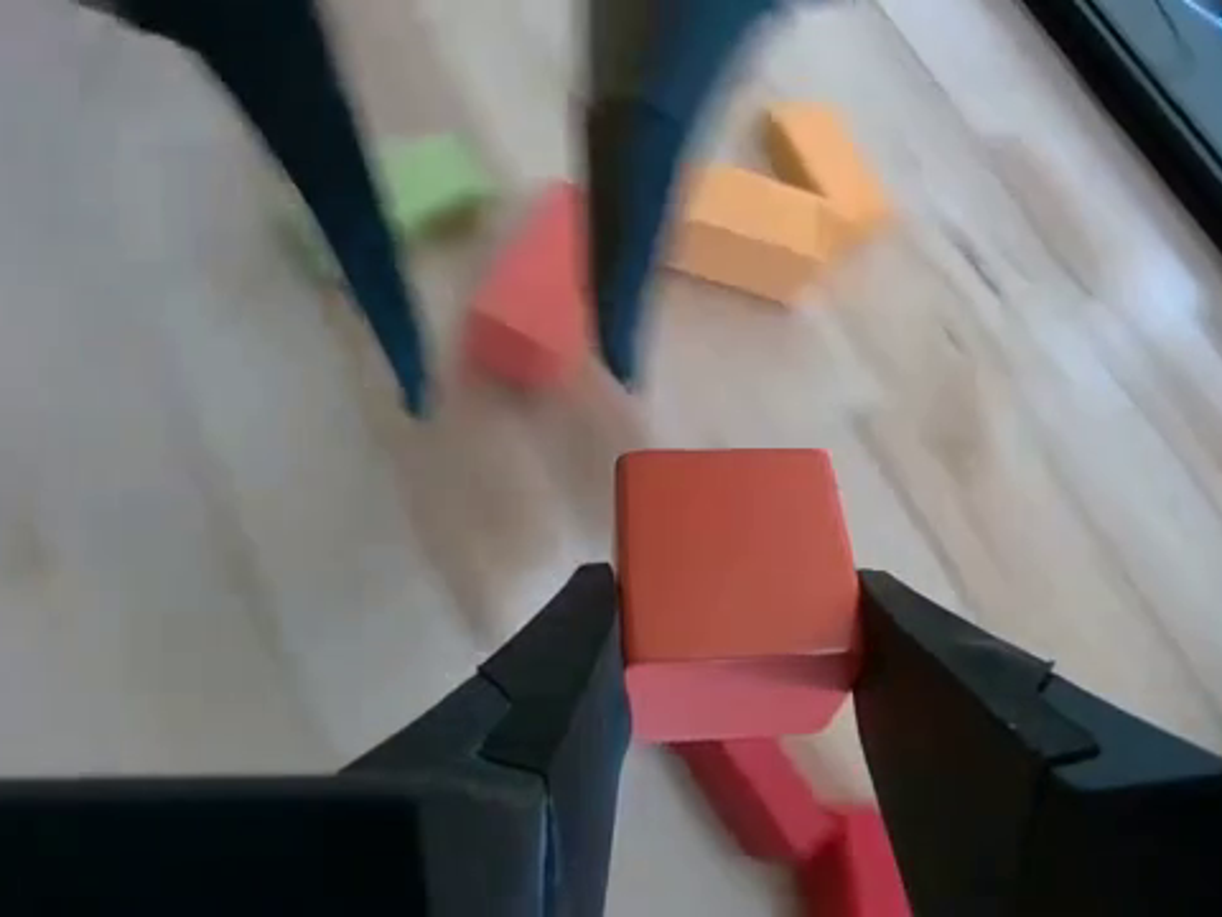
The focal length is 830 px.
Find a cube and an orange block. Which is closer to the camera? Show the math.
Cube: at (754, 225), depth ≈ 28.5 cm
Orange block: at (731, 533), depth ≈ 10.3 cm
Depths: 10.3 < 28.5
Closer to the camera: orange block
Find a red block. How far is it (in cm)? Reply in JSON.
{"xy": [759, 793], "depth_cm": 20.9}
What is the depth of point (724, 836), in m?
0.231
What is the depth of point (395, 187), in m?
0.268
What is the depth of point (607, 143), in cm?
13.7
